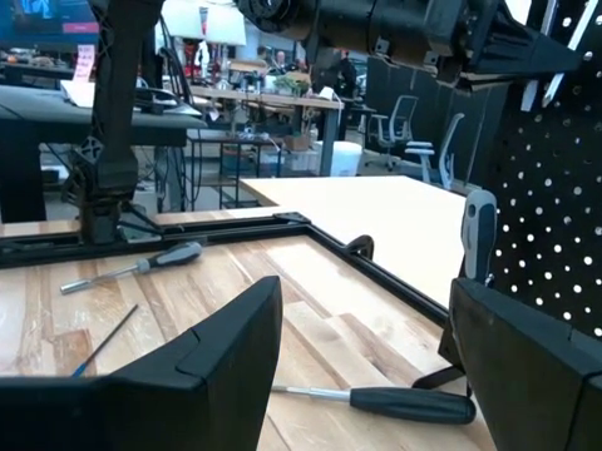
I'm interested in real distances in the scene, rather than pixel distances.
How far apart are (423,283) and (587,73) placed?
1.461 feet

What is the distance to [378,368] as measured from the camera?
45.5cm

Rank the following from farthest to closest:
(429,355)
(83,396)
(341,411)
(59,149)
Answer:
(59,149)
(429,355)
(341,411)
(83,396)

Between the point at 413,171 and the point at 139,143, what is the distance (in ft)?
11.905

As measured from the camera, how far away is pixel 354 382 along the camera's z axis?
0.429 metres

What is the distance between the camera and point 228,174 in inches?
124.17

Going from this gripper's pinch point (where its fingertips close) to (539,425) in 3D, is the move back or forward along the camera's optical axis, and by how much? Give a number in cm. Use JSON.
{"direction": "back", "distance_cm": 4.3}

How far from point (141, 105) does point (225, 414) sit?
3.651ft

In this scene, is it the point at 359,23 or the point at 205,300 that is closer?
the point at 359,23

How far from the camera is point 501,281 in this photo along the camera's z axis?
377 mm

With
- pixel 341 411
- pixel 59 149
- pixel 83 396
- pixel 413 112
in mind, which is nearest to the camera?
pixel 83 396

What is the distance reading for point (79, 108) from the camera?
0.980 m

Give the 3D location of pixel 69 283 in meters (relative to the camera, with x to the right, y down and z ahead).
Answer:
(-0.313, 0.080, 0.574)

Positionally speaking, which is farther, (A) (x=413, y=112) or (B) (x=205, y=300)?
(A) (x=413, y=112)

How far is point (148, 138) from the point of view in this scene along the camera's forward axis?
3.170ft

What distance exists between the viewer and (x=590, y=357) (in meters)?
0.061

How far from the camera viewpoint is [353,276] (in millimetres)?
679

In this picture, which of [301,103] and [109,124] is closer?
[109,124]

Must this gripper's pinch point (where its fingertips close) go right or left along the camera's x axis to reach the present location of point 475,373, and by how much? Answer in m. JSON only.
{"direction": "right", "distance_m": 0.020}

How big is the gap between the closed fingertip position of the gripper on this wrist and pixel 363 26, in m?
0.287

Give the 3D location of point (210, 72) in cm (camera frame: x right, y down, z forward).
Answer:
(-66.3, -113.3, 305.6)

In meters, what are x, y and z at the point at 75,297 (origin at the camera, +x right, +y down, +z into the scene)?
(-0.288, 0.093, 0.543)

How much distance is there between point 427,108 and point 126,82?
4.957 meters

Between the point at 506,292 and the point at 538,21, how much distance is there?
0.792 feet

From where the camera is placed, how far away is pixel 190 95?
4.210 ft

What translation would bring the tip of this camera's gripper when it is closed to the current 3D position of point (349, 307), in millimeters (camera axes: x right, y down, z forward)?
(51, 99, 471)

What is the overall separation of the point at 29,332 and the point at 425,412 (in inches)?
16.88
